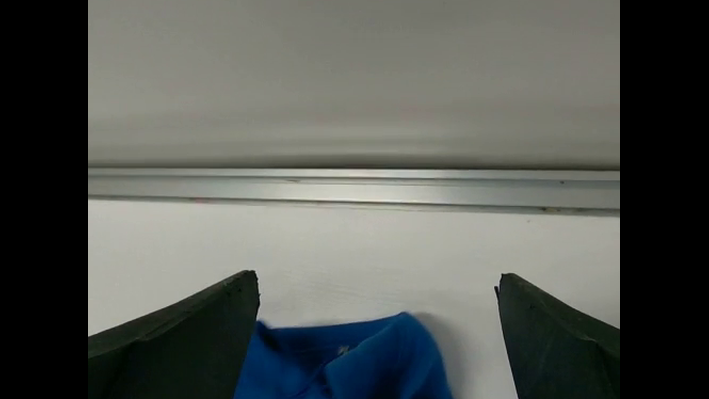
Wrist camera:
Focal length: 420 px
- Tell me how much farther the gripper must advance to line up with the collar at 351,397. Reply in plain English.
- Looks like 19 millimetres.
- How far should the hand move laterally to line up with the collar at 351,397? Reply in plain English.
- Maybe 24 millimetres left.
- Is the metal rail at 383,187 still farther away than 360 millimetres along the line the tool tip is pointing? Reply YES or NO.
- NO
